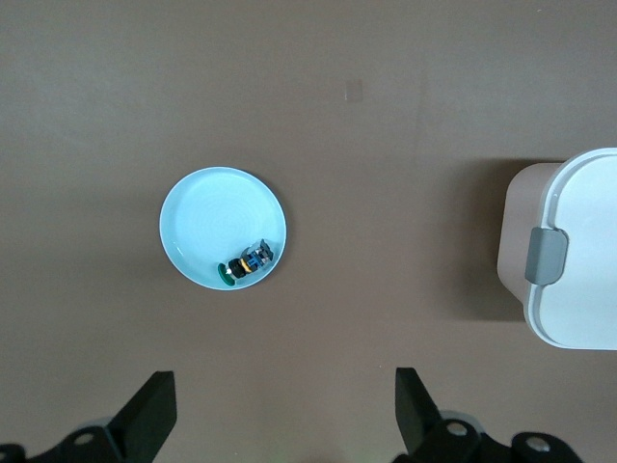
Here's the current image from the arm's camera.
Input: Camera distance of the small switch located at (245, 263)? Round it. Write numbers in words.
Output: Fifty-three centimetres.
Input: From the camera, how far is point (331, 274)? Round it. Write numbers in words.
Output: Fifty-eight centimetres.
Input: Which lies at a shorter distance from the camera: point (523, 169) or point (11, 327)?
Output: Point (523, 169).
